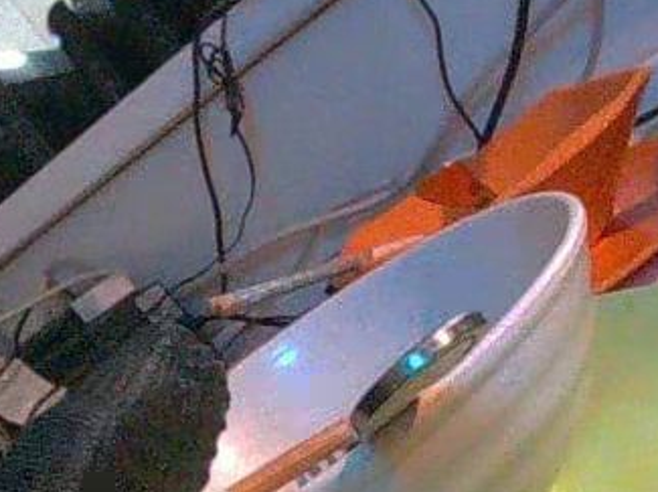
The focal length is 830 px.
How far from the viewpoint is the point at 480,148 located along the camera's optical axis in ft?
1.79

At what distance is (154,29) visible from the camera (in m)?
0.71

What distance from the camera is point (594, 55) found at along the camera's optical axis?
1.845 ft

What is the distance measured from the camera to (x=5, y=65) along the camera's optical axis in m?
0.77

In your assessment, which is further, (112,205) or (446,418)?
(112,205)

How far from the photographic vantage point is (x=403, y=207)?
0.49 m

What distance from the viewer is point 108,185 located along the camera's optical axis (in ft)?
2.33

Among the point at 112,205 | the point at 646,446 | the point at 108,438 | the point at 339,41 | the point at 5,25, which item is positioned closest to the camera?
the point at 108,438

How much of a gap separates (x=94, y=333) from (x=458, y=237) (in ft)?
1.49

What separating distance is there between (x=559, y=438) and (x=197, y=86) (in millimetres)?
527

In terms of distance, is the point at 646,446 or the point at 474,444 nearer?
the point at 474,444

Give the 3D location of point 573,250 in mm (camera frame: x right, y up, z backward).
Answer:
(48, -1, -158)

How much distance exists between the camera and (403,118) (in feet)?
1.98

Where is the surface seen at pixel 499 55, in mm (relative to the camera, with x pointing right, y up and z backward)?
(118, 131, -568)

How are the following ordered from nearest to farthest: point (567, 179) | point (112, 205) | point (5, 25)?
point (567, 179) < point (112, 205) < point (5, 25)

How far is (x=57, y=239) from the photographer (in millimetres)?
749

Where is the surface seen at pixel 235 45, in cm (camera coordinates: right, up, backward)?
(-6.6, 14.4, -61.8)

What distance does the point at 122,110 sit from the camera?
66.8cm

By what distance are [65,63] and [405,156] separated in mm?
358

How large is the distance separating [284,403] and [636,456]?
0.12m

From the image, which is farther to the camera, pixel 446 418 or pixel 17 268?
pixel 17 268

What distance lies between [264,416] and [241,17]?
16.00 inches
